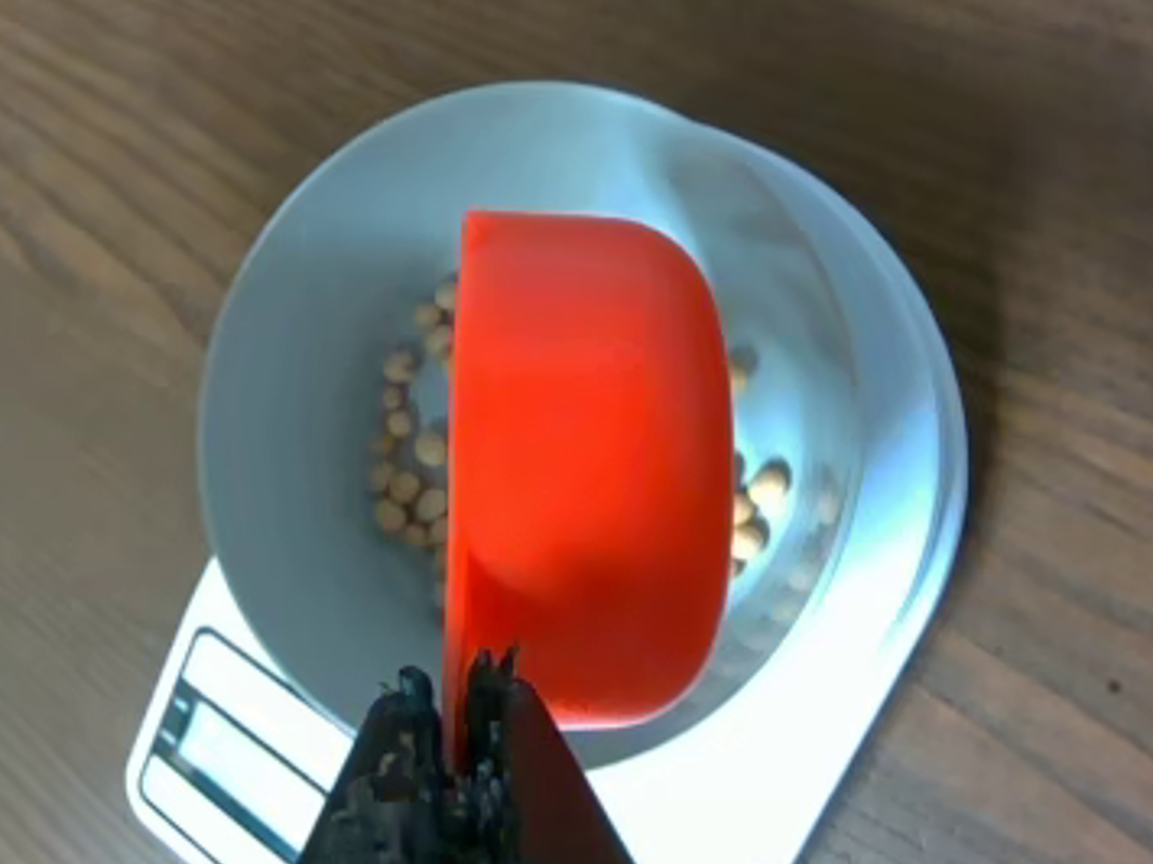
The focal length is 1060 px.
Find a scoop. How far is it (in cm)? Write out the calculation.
Location: (589, 388)
Edge pixels: (583, 726), (598, 220)
Size in pixels = √((598 - 583)² + (726 - 220)²) = 506 px
True size ≈ 5.7 cm
Distance = focal length × true size / size in pixels = 1060 × 5.7 / 506 = 11.9 cm
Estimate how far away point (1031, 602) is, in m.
0.216
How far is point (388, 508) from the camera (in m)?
0.229
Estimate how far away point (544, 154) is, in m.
0.195
